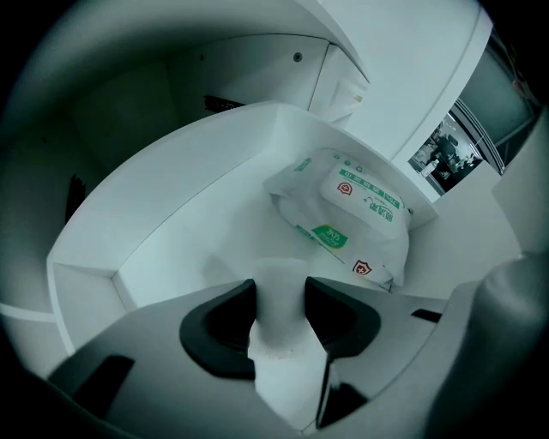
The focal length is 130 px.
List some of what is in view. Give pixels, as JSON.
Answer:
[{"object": "open white desk drawer", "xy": [184, 227]}]

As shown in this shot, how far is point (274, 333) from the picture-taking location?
0.082 metres

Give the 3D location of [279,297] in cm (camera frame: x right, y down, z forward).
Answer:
(0.3, 5.7, 8.5)

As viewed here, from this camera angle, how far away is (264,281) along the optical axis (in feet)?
0.284

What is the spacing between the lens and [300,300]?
0.087 m

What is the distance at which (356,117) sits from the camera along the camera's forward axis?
0.657 metres

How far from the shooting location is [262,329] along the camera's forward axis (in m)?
0.085

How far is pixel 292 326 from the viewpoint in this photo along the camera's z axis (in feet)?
0.272

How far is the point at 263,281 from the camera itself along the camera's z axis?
0.285ft

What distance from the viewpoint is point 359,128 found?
2.274 feet

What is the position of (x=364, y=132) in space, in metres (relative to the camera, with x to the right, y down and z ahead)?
(0.614, -0.598, 0.697)
